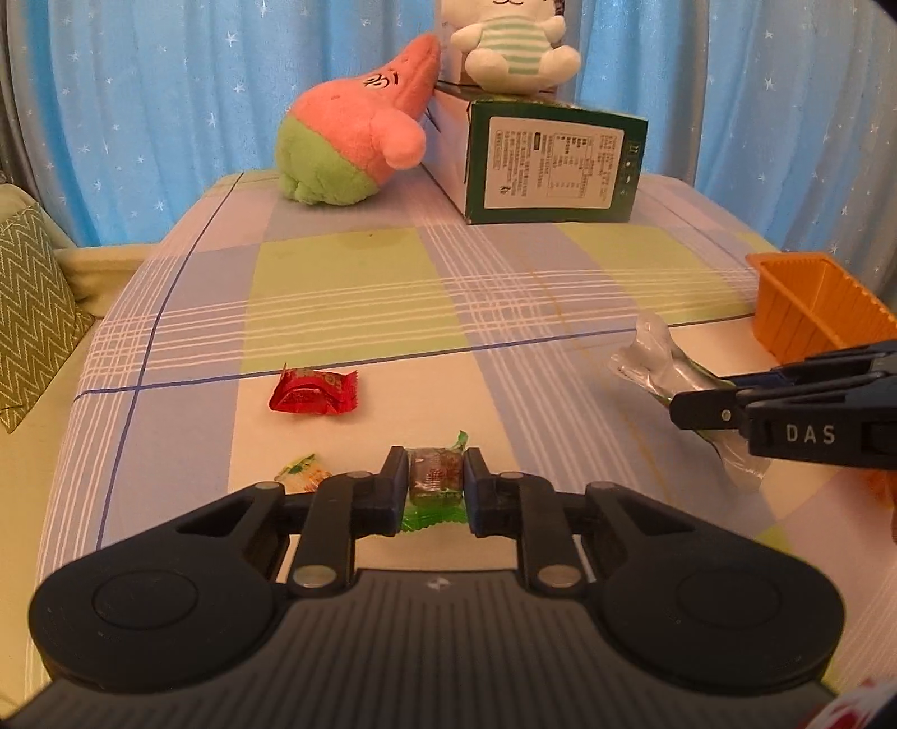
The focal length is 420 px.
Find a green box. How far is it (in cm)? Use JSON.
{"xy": [505, 158], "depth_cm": 36.2}
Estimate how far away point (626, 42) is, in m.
0.557
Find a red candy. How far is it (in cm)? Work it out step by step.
Pixel: (303, 391)
Edges: (312, 413), (315, 371)
Apparent span = sqrt((315 - 312)^2 + (413 - 371)^2) = 42 px
Real span ≈ 2.3 cm
Depth = focal length * real span / apparent span = 420 * 2.3 / 42 = 23.0 cm
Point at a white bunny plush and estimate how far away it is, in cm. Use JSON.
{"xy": [505, 38], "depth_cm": 31.2}
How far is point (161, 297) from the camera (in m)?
0.295
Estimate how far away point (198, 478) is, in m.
0.185
